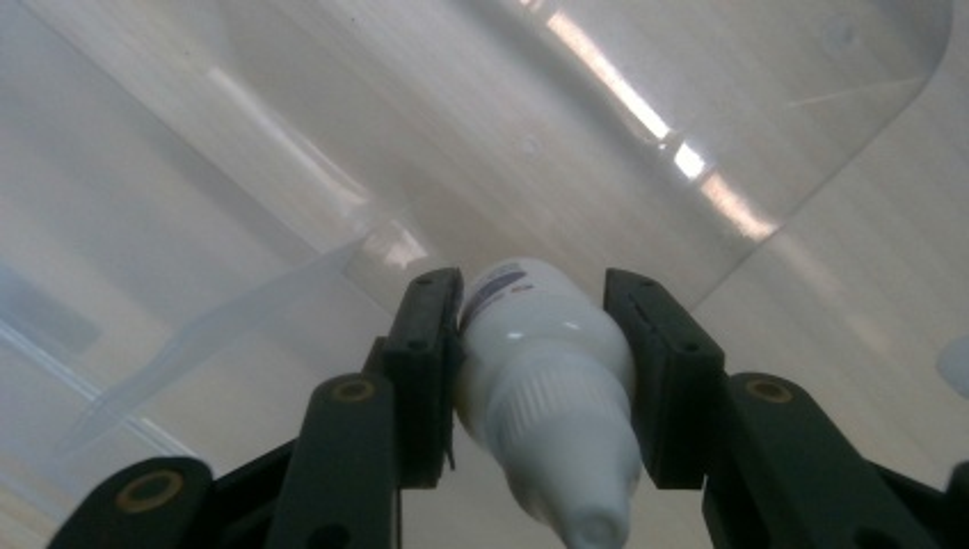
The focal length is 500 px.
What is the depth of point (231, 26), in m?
0.147
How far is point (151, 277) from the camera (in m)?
0.168
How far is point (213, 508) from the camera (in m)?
0.057
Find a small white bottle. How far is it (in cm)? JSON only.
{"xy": [542, 396], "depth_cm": 7.0}
